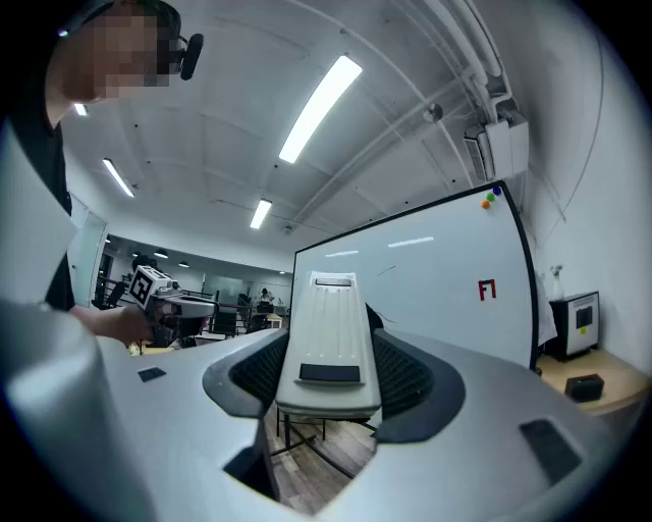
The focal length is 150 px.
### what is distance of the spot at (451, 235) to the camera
43.3 cm.

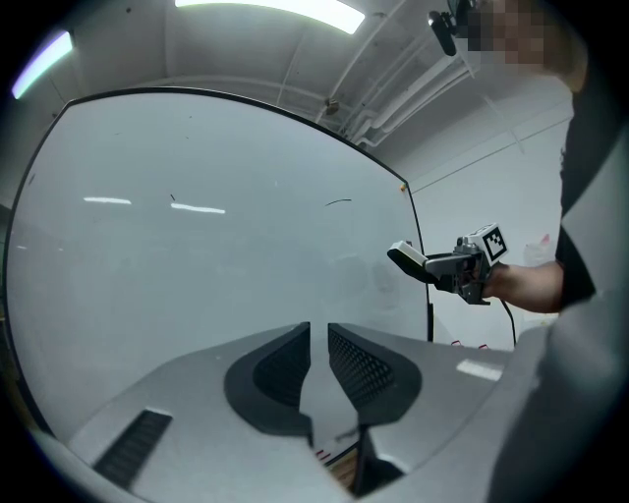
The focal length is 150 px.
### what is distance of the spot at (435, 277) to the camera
24.1 cm.

